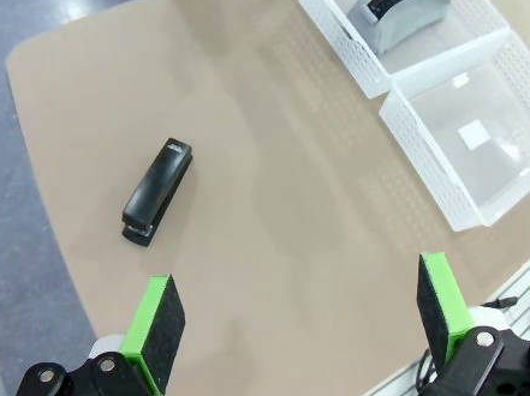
(1) How wide must the gripper open to fit around the black stapler, in m? Number only.
Solution: 0.036
(2) Checking: how far is the grey pouch at (409, 9) from the black stapler at (158, 192), in m? Number only.
Solution: 0.447
(3) How long is the black stapler at its longest point, in m? Number only.
Solution: 0.119
